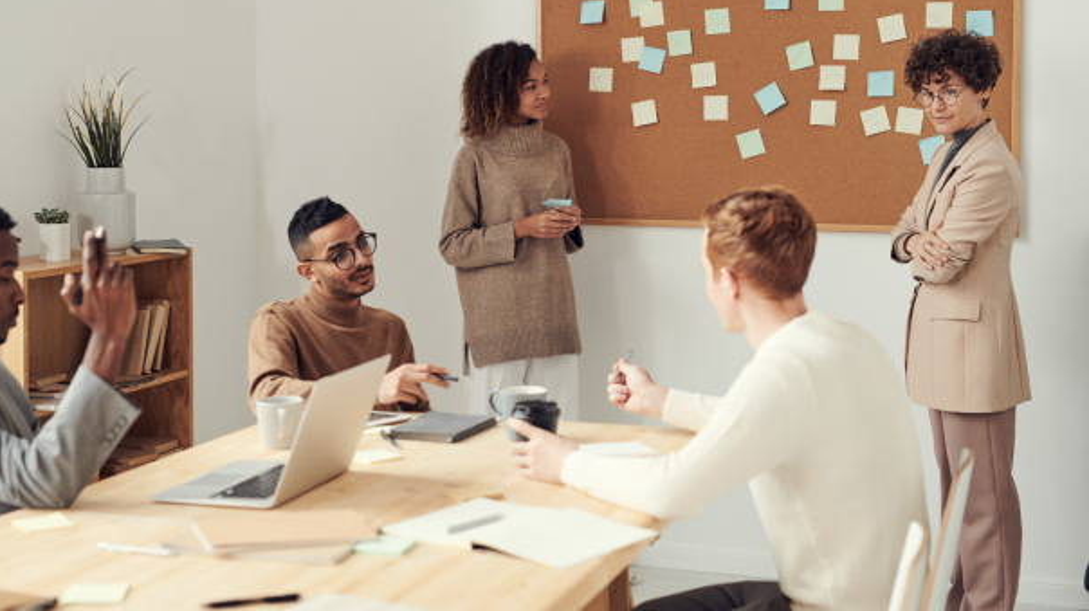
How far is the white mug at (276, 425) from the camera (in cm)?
195.6
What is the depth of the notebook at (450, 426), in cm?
208.0
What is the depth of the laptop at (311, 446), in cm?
168.9
